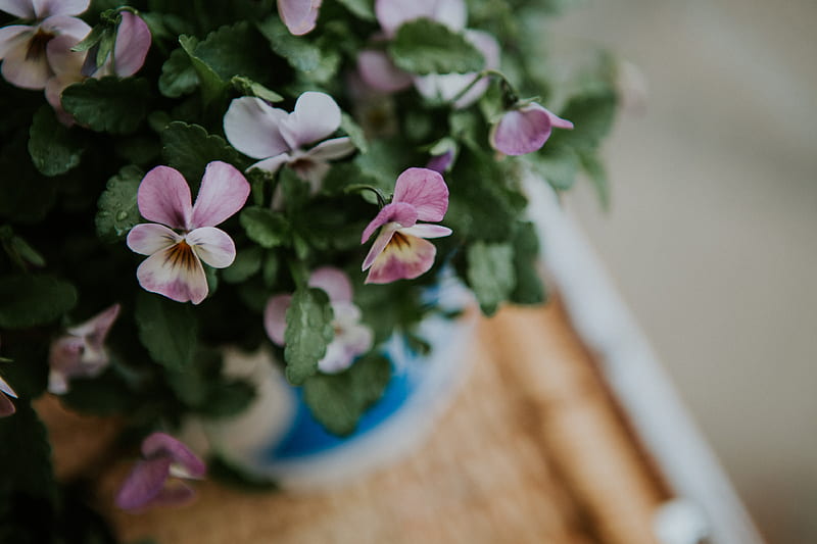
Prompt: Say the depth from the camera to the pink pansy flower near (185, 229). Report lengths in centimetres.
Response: 23.7 centimetres

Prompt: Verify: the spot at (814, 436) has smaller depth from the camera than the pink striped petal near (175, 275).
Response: no

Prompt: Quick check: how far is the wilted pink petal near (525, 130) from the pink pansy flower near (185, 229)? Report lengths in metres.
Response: 0.090 metres

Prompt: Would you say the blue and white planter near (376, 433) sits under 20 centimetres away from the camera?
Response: no

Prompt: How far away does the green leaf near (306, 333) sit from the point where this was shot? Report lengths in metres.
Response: 0.254 metres

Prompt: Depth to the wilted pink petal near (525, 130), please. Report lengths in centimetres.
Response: 25.5 centimetres

